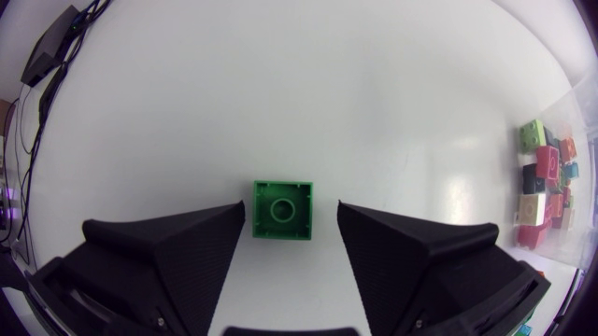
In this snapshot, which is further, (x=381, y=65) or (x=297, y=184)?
(x=381, y=65)

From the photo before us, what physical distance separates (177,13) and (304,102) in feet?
0.578

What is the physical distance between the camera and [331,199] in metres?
0.130

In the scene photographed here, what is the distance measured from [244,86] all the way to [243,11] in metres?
0.084

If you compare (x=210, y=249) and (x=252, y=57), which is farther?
(x=252, y=57)

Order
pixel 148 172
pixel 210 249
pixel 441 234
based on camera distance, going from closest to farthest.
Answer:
pixel 441 234 → pixel 210 249 → pixel 148 172

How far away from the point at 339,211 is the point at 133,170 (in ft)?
0.523

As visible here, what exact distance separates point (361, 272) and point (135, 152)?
179 mm

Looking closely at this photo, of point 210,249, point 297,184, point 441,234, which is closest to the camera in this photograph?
point 441,234

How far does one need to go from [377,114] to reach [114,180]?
0.222 meters

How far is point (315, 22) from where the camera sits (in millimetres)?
155

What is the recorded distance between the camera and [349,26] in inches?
6.05

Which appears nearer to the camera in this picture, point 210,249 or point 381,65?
point 210,249

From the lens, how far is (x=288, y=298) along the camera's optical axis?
0.391 feet

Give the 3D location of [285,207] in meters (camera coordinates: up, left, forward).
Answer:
(-0.031, 0.003, 0.117)

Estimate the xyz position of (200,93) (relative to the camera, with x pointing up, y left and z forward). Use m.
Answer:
(0.045, 0.069, 0.147)

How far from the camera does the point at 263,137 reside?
0.457 ft

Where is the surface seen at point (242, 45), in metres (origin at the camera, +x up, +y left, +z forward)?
(0.087, 0.039, 0.154)

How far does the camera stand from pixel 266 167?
0.136 metres

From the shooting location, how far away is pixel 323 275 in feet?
0.399

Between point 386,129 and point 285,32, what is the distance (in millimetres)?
110

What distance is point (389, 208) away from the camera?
0.419ft

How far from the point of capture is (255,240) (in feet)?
0.419
